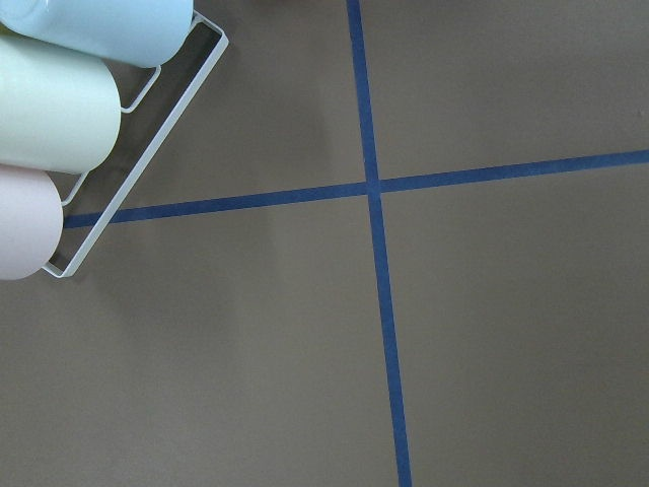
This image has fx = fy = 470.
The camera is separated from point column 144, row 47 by 0.268 metres.
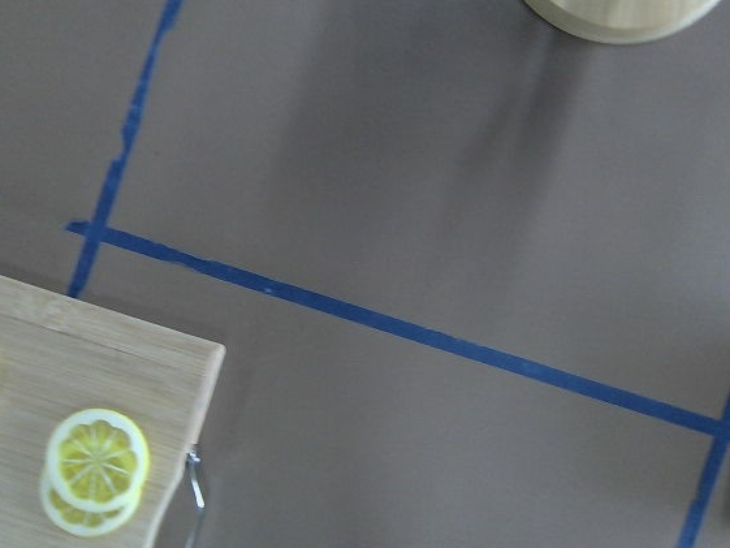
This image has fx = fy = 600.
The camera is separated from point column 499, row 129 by 0.366 metres.
